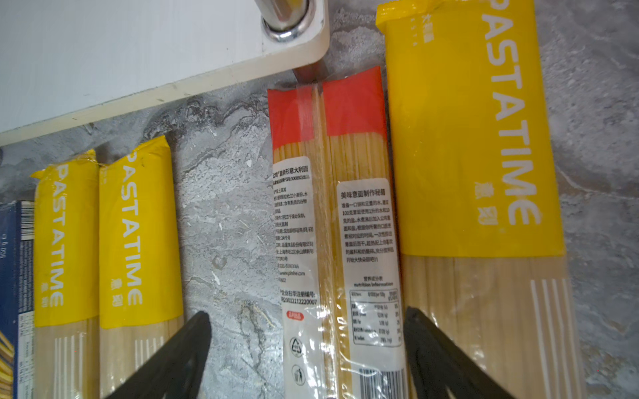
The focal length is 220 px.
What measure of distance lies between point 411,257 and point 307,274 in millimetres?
66

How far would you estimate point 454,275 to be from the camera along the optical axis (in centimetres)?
12.4

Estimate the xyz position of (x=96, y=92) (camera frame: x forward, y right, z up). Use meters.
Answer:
(0.163, -0.152, 0.071)

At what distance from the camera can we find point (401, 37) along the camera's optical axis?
0.145 meters

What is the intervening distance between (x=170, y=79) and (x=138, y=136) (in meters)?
0.128

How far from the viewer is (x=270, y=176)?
0.621 ft

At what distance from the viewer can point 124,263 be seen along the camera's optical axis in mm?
190

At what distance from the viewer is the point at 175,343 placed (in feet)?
0.237

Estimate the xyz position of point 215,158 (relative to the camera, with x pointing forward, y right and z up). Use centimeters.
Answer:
(20.5, -8.1, 3.3)

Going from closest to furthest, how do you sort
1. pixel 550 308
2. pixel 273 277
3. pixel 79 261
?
pixel 550 308 → pixel 273 277 → pixel 79 261

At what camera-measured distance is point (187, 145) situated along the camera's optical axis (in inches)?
8.50

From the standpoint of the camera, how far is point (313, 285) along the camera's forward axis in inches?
5.61

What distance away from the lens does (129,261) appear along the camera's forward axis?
0.189 metres

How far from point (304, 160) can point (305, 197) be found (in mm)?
23

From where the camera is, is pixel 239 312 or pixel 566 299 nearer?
pixel 566 299

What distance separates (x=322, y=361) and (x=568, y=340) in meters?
0.126

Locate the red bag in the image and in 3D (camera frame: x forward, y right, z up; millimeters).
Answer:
(324, 207), at (145, 14, -7)
